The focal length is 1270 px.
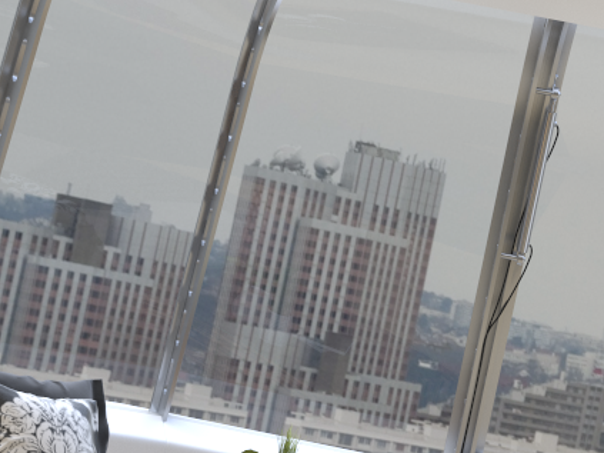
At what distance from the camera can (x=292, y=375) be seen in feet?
23.5

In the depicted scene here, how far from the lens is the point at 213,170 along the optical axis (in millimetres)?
6993

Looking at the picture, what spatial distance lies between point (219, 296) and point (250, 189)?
64 cm

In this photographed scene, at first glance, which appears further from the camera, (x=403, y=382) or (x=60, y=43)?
(x=403, y=382)

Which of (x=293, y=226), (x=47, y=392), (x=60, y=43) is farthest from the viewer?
(x=293, y=226)

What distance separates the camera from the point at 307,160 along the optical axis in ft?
22.8

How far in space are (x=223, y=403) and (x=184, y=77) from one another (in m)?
1.86

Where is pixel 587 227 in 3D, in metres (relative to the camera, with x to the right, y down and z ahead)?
(1.55, 0.01, 6.77)

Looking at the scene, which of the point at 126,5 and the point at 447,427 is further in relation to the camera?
the point at 447,427

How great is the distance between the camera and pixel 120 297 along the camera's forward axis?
7048mm

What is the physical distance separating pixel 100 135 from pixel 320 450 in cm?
208

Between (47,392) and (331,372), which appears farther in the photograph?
(331,372)

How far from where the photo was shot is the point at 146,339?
7181 mm

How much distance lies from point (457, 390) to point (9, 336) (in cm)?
245

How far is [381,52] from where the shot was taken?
6736mm

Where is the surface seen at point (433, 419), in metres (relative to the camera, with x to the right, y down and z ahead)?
(0.74, 1.09, 7.09)

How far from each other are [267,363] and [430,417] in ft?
3.19

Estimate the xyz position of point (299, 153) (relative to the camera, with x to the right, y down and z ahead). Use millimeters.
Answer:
(-12, -394, 6946)

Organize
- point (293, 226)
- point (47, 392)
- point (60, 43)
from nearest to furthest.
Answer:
point (47, 392) → point (60, 43) → point (293, 226)

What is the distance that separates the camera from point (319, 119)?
6897mm

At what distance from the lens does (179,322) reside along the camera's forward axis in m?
7.19

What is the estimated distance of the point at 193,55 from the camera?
6784mm

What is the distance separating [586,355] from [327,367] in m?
1.45
